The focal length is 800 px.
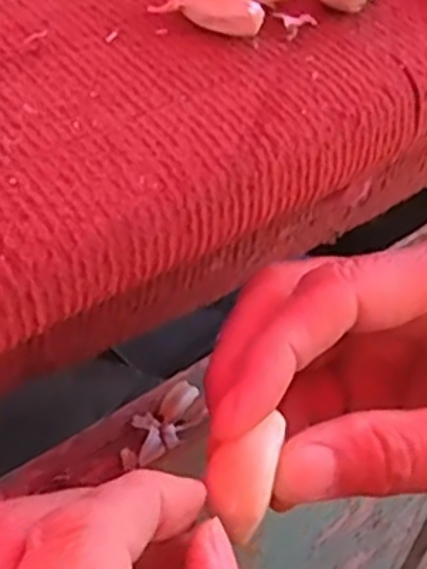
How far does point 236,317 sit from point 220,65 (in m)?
0.073

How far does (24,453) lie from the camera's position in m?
0.600

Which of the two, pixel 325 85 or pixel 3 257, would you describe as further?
pixel 325 85

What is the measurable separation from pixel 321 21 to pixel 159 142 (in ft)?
0.269

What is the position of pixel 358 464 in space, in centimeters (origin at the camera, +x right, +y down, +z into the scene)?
(3.6, 4.5, 19.8)

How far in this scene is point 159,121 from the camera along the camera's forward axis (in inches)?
8.38

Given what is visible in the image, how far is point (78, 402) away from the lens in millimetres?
605

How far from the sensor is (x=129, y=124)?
211mm

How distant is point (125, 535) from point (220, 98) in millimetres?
124

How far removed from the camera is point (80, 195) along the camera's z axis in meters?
0.193

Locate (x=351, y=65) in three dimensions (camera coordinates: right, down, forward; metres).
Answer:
(0.041, -0.065, 0.238)

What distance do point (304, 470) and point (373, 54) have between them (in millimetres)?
128

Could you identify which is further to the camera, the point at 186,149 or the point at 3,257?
the point at 186,149

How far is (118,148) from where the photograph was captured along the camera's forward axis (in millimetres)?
204

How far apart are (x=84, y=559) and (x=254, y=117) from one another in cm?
12.7

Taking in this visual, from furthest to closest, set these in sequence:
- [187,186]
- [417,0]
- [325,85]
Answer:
[417,0] → [325,85] → [187,186]

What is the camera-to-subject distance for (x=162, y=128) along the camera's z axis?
8.31 inches

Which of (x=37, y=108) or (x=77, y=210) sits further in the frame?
(x=37, y=108)

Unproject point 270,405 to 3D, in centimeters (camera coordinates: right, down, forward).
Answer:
(1.4, 2.9, 19.1)

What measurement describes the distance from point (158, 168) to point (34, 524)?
93 mm

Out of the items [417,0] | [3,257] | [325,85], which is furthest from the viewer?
[417,0]

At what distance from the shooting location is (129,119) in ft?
0.695

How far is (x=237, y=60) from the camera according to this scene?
9.23 inches
